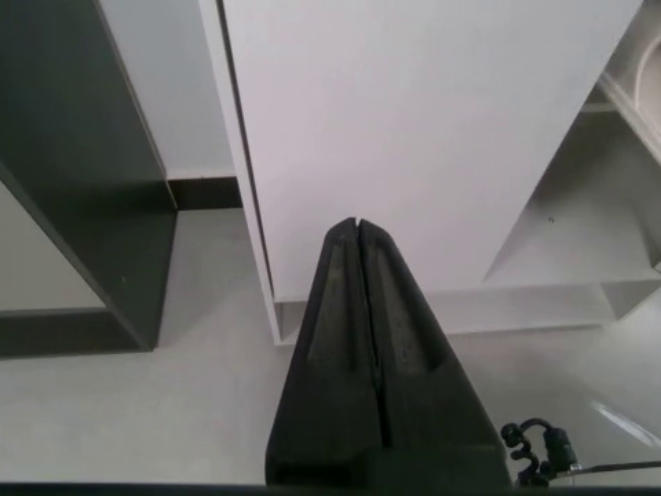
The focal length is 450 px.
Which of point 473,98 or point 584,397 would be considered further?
point 584,397

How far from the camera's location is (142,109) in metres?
0.583

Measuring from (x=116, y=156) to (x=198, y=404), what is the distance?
1.031ft

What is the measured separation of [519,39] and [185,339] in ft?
1.693

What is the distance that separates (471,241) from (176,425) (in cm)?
40.6

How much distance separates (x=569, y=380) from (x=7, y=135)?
2.169 feet

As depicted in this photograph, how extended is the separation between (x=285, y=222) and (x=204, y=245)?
0.323 meters

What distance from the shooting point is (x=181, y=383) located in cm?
57.0

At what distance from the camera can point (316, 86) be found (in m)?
0.284

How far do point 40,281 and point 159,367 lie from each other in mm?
197

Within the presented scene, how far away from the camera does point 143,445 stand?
0.529 m

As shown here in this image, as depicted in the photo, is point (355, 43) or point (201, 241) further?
point (201, 241)

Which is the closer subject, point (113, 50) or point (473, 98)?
point (473, 98)

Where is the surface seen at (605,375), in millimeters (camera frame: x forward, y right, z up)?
(597, 362, -168)

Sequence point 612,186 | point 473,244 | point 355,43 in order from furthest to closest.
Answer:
point 612,186 > point 473,244 > point 355,43

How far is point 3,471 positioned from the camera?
50.9 cm

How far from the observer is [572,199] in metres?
0.580

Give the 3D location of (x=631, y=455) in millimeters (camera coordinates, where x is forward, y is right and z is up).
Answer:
(544, 362, -250)

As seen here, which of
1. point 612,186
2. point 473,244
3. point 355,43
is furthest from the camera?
point 612,186

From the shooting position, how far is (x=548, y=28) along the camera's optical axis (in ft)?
0.868

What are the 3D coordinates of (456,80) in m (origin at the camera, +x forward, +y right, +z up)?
(0.288, 0.079, 0.106)

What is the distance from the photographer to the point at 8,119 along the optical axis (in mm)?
326

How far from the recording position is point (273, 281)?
0.471 m
